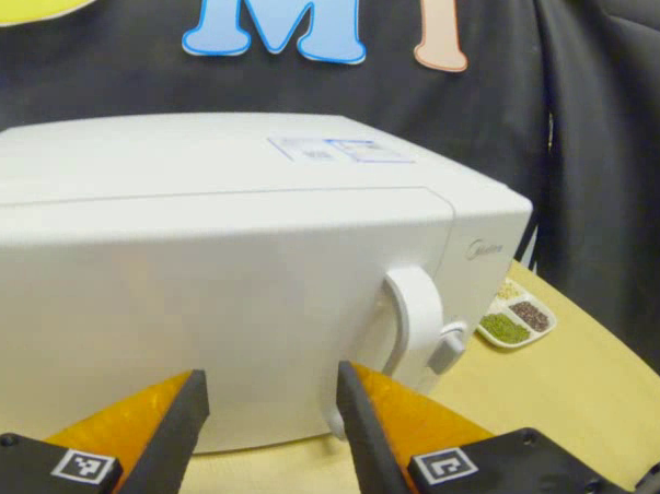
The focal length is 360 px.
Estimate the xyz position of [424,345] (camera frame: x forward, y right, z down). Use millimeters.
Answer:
(161, 47, 55)

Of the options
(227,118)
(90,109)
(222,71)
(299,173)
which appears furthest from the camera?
(222,71)

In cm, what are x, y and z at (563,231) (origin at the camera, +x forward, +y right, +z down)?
(80.9, 65.1, -3.6)

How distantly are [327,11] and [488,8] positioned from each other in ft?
1.746

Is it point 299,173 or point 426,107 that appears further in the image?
point 426,107

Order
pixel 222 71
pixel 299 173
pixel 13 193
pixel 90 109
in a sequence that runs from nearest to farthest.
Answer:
pixel 13 193 < pixel 299 173 < pixel 90 109 < pixel 222 71

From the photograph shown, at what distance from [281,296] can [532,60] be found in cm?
105.9

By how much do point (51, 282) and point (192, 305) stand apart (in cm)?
6.0

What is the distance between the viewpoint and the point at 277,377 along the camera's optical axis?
7.41 inches

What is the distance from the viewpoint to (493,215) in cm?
17.6

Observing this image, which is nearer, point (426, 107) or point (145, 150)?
point (145, 150)

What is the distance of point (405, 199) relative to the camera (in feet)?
0.533

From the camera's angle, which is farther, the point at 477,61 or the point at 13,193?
the point at 477,61

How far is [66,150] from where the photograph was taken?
0.175m

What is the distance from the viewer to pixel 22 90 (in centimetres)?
32.6

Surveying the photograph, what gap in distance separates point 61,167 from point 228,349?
14.3 cm

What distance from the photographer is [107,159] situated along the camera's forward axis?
164 mm

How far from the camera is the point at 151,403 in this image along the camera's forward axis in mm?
104

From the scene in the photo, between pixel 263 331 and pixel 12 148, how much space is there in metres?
0.246

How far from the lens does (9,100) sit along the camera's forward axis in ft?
1.041

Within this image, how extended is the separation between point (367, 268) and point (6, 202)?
168mm

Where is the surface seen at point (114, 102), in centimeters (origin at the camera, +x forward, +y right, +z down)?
(43.9, -34.0, -26.7)

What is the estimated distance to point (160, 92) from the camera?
0.479m
